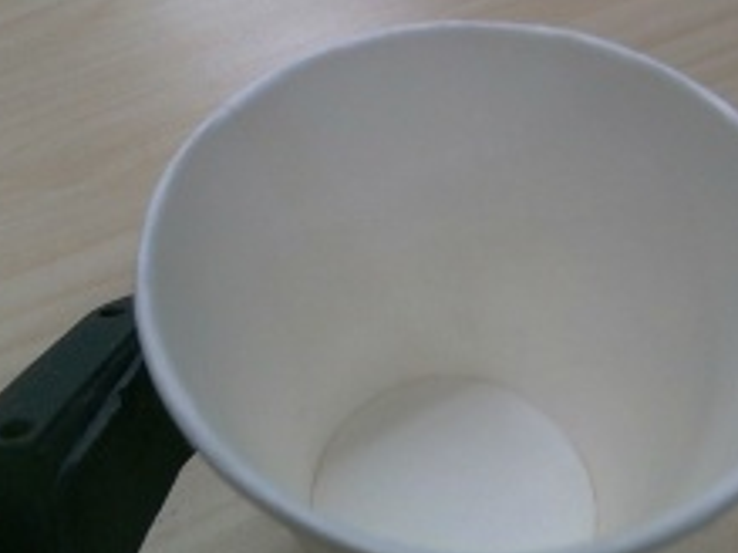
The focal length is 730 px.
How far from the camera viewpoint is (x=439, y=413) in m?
0.13

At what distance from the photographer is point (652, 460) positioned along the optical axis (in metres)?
0.10

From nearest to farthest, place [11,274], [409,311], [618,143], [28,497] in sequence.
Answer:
[28,497] → [618,143] → [409,311] → [11,274]

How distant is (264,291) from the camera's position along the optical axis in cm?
9.2

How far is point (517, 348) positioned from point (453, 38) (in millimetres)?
54

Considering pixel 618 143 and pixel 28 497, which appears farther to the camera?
pixel 618 143

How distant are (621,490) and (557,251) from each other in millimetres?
36

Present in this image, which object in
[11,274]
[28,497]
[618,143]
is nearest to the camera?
[28,497]

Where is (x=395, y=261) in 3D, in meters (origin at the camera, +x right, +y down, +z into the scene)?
(0.004, -0.002, 0.104)

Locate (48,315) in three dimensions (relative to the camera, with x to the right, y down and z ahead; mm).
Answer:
(-75, 9, 174)

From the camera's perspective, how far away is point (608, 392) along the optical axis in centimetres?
10.5

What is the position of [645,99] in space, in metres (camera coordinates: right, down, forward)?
(0.032, -0.021, 0.084)

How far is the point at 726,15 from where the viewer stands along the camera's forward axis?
24.3 centimetres

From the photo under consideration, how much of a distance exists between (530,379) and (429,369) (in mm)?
19

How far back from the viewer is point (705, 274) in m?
0.08

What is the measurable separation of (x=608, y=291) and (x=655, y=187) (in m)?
0.02

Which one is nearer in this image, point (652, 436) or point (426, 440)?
point (652, 436)

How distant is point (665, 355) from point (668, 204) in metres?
0.02

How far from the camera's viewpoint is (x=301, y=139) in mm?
88

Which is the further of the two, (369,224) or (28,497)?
(369,224)

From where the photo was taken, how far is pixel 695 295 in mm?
85

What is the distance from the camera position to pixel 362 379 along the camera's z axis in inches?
4.97

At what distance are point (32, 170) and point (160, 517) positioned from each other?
0.11 metres
